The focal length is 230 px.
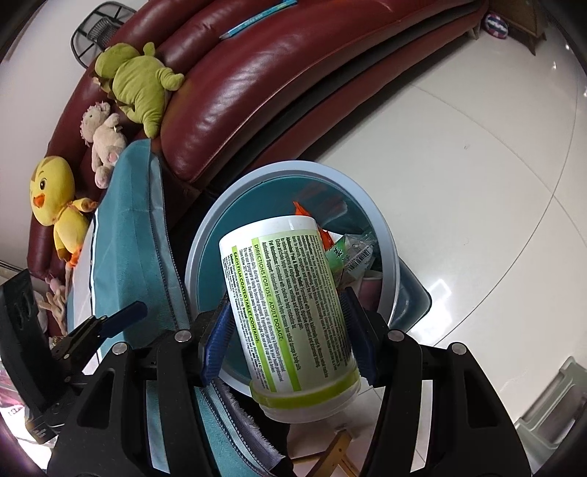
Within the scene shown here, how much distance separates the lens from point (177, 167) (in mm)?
456

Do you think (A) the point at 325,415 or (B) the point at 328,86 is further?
(B) the point at 328,86

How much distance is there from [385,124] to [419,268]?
0.485m

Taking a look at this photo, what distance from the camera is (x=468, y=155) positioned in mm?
485

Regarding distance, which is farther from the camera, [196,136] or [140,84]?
[140,84]

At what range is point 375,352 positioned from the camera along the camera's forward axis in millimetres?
69

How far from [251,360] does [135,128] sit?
0.993 meters

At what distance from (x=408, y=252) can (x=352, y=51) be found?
0.533 m

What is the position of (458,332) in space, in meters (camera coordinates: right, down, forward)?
(0.412, 0.233, 0.399)

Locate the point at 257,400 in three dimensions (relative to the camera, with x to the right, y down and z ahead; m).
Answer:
(-0.014, 0.072, 0.080)

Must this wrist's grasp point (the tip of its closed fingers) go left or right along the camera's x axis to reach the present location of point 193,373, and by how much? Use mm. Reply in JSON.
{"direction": "left", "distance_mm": 35}

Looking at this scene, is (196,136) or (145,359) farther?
(196,136)

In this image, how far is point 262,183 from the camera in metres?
0.242

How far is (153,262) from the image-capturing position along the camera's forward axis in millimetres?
242

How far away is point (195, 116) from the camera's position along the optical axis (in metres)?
0.434

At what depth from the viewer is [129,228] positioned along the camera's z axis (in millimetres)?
255

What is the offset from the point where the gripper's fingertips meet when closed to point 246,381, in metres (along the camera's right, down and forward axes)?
(-0.043, 0.103, 0.054)

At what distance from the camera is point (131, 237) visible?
24.7 centimetres

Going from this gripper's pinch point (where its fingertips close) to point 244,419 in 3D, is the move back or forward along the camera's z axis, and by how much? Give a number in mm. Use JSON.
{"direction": "forward", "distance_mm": 35}

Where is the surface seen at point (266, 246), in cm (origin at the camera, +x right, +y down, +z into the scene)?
(-0.9, 0.3, 8.6)

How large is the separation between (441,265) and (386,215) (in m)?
0.204

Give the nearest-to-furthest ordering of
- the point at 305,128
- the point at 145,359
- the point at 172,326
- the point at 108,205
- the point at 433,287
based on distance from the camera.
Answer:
the point at 145,359, the point at 172,326, the point at 108,205, the point at 433,287, the point at 305,128

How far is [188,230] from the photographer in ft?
1.961

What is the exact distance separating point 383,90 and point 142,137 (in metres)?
0.927

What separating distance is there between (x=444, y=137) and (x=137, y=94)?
994 millimetres

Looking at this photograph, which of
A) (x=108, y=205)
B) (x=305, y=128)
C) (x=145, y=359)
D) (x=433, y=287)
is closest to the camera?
(x=145, y=359)

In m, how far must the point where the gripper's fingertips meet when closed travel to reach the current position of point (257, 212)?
0.169
